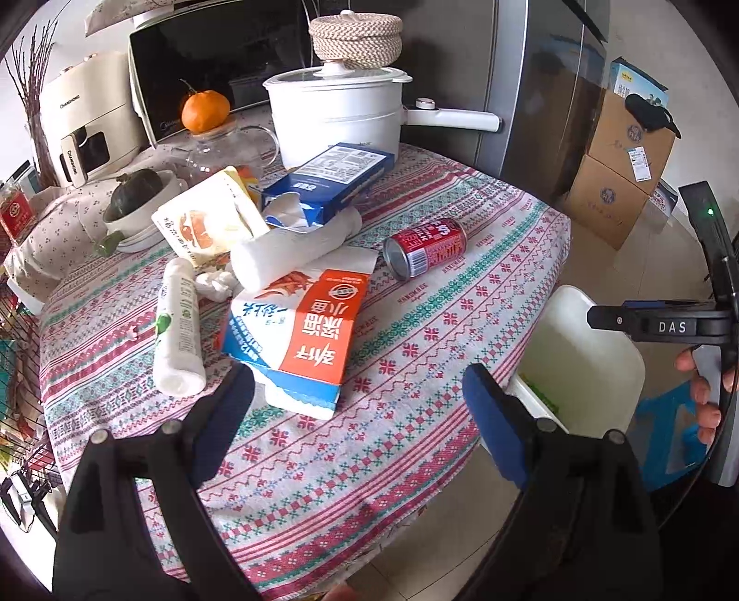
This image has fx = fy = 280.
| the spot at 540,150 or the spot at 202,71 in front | The spot at 202,71 |
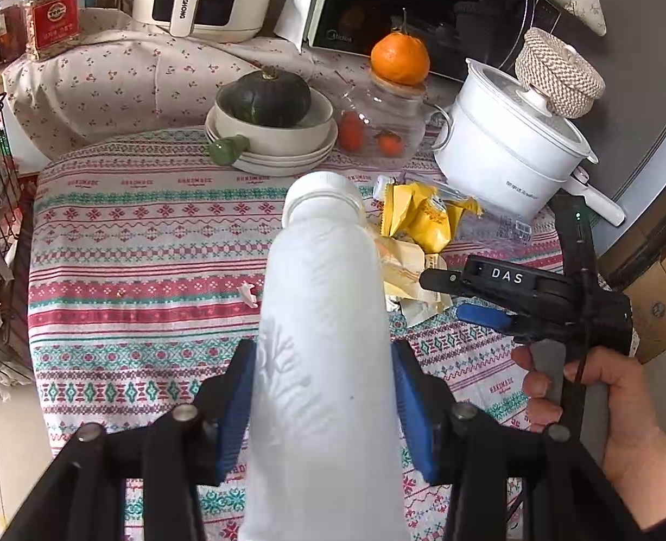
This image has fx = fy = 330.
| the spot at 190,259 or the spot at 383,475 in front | The spot at 383,475 |
